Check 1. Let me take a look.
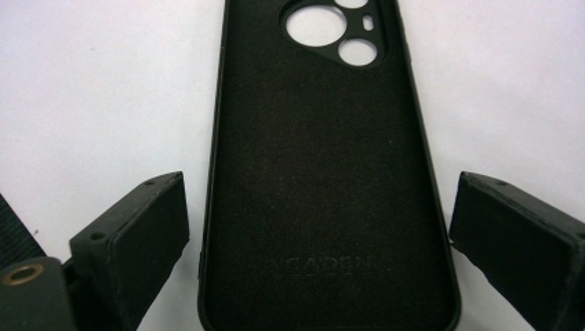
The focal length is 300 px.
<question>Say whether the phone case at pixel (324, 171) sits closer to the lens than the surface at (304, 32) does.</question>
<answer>Yes</answer>
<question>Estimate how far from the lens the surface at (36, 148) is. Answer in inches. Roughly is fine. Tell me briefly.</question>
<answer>Depth: 5 inches.</answer>
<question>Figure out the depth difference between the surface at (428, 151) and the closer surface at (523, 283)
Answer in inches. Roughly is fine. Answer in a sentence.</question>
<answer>The surface at (428, 151) sits 2 inches further back.</answer>
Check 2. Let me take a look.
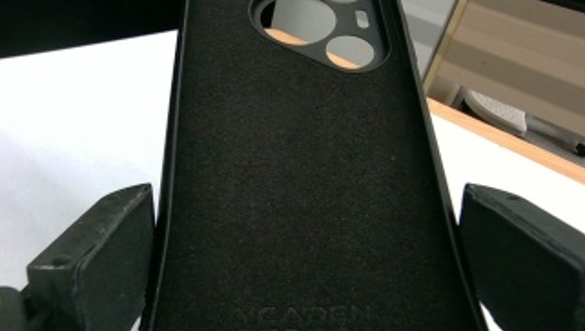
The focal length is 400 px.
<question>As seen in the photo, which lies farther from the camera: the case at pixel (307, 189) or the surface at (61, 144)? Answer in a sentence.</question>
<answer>It would be the surface at (61, 144).</answer>
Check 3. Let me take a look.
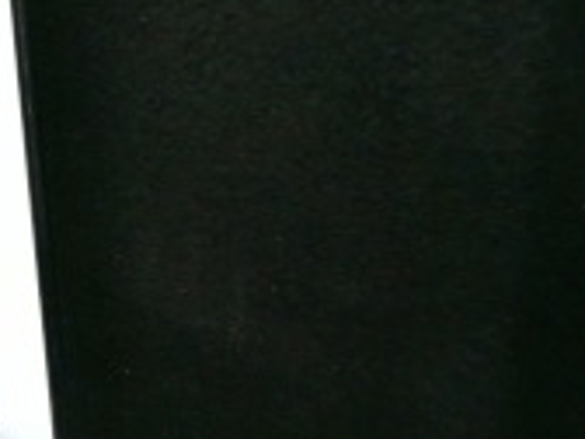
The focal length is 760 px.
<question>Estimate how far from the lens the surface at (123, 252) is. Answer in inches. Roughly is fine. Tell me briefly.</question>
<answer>Maybe 3 inches.</answer>
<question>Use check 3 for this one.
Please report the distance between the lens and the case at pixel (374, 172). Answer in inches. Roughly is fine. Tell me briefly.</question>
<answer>3 inches.</answer>
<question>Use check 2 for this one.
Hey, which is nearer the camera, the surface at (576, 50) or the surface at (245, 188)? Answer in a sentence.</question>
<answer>The closer one is the surface at (245, 188).</answer>
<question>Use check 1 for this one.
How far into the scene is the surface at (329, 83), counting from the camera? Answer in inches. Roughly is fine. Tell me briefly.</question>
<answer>5 inches, roughly.</answer>
